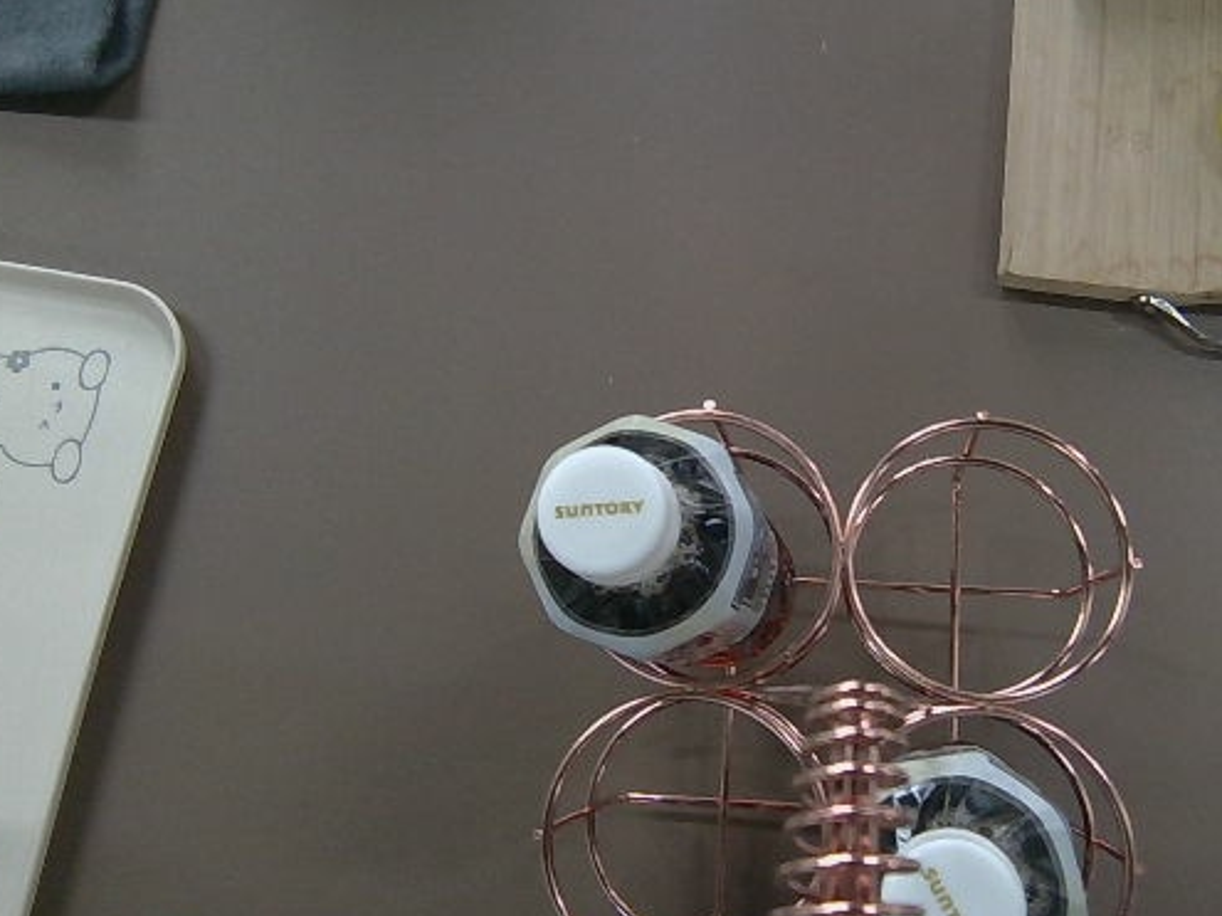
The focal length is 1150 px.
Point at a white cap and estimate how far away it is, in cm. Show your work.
Location: (608, 507)
Edge pixels: (557, 464), (660, 567)
Size in the image = √((660 - 557)² + (567 - 464)²) = 146 px
Real size ≈ 3.8 cm
Depth = focal length · real size / size in the image = 1150 · 3.8 / 146 = 29.9 cm
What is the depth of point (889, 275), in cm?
52.2
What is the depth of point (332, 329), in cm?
50.7
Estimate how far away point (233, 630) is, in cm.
47.6
